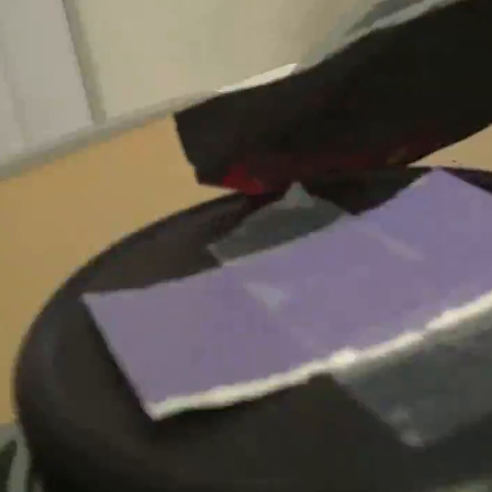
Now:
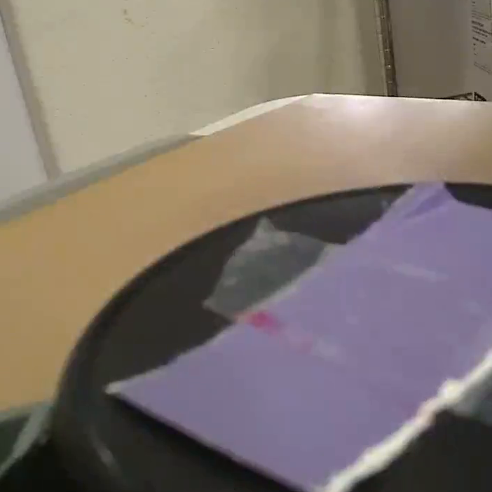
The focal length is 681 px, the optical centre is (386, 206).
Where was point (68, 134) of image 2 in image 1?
[114, 82]
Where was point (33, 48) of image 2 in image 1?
out of view
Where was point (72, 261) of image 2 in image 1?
[86, 211]
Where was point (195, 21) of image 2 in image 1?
out of view
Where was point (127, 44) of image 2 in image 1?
out of view
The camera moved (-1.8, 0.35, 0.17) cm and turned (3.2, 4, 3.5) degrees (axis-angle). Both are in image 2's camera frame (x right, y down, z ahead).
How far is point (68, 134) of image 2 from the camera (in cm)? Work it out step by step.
Match in image 1: (114, 82)
Lens distortion: too large to triangulate
Depth by eye ≈ 102.9 cm
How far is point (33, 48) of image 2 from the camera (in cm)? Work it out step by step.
Match in image 1: out of view, so can't triangulate
Depth by eye ≈ 96.9 cm
